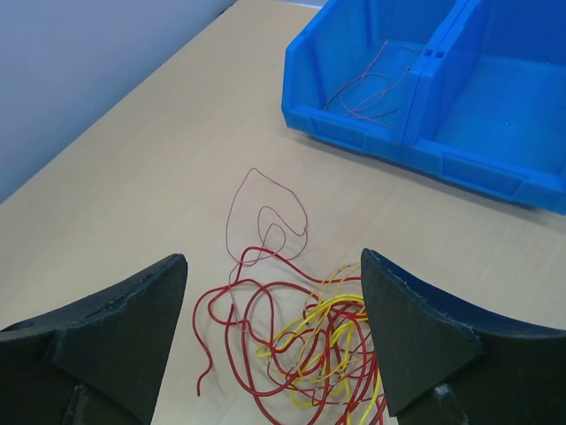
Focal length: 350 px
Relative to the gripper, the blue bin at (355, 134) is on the right.
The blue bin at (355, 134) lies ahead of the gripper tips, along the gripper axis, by 229 mm.
